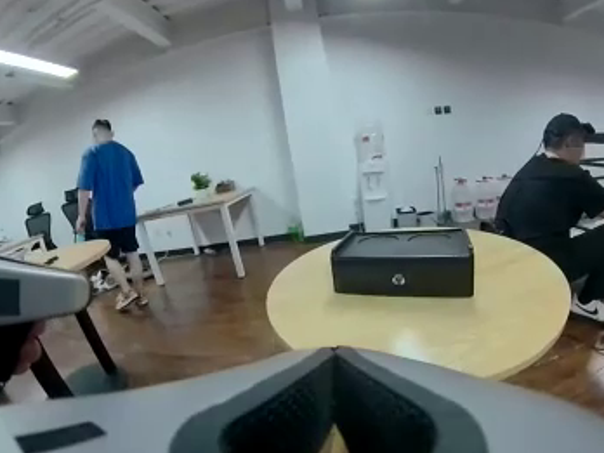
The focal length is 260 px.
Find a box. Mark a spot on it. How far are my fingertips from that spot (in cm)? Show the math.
Where the fingertips would meet: pixel (315, 346), depth ≈ 10.7 cm
Box: pixel (401, 262), depth ≈ 41.4 cm
Forward = object depth - fingertip depth = 41.4 - 10.7 = 30.7 cm
Right of the fingertips ≈ 12.0 cm
Down from the fingertips ≈ 1.2 cm
Total distance = √(forward² + right² + down²) = √(30.7² + 12.0² + 1.2²) = 33.0 cm
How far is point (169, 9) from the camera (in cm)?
218.1
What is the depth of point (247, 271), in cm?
244.6
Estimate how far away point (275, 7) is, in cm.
236.6
